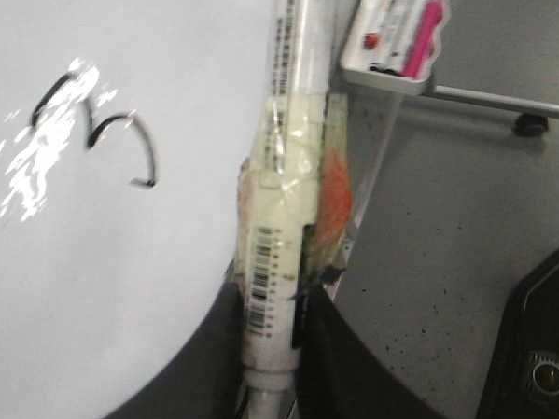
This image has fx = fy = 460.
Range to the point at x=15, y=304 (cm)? 20.7cm
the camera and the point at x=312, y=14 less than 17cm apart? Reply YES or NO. YES
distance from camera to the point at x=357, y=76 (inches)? 17.9in
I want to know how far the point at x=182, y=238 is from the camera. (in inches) 9.9in
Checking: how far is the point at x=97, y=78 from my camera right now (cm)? 22.1cm
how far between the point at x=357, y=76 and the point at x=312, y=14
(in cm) 38.9cm
